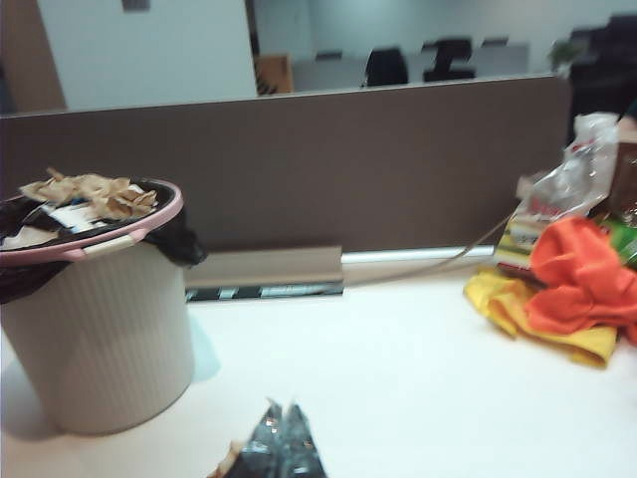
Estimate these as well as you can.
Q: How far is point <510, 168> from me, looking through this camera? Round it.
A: 85 cm.
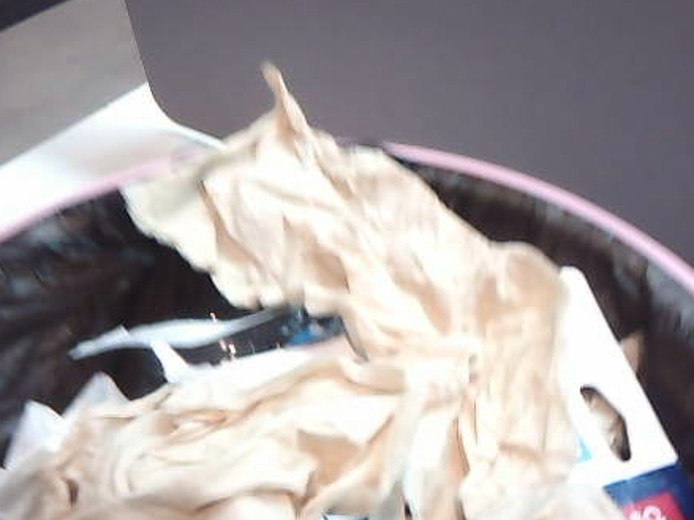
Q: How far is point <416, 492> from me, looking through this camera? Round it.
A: 15 cm.
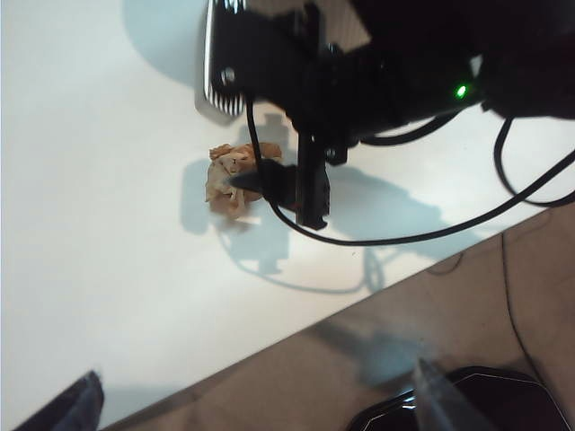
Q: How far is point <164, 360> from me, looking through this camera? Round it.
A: 40 cm.
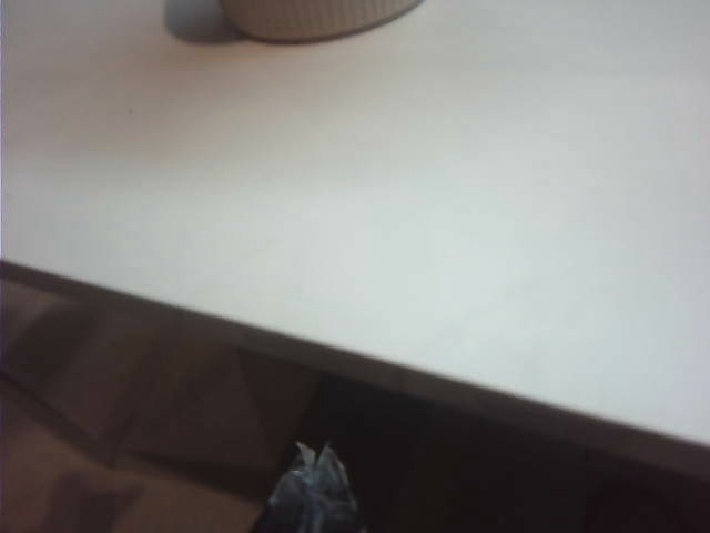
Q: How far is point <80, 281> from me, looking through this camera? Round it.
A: 25 cm.
